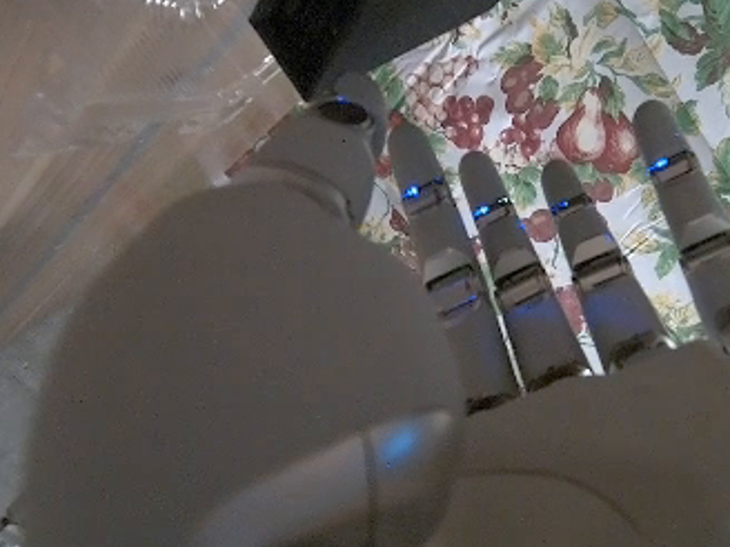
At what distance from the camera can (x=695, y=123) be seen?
1.357 ft

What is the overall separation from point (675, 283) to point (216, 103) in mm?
500

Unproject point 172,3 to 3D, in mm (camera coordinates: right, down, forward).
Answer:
(-76, -103, 227)

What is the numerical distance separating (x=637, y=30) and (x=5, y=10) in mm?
457

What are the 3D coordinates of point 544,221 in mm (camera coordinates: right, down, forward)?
(216, -58, 565)

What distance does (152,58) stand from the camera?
26.8 centimetres

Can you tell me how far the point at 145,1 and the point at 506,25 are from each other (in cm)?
38.6

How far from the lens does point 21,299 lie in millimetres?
626

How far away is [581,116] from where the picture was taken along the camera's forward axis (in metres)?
0.493

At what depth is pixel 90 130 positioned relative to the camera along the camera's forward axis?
1.000ft

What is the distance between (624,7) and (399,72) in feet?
0.809

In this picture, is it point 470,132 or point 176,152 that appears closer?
point 176,152

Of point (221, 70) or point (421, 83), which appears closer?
point (221, 70)

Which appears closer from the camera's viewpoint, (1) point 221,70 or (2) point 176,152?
(1) point 221,70

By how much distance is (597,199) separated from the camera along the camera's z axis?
518 mm

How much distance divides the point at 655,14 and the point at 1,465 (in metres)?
0.946

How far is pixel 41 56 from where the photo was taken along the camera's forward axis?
0.209 m

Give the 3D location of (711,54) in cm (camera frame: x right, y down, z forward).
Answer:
(31.3, -18.5, 38.4)

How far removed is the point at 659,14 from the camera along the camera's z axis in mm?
399

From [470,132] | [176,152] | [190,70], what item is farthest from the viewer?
[470,132]

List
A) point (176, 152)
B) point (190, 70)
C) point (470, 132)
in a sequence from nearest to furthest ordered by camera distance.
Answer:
point (190, 70) < point (176, 152) < point (470, 132)

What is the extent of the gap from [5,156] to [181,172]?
307mm

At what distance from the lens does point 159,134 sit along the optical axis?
0.395 metres
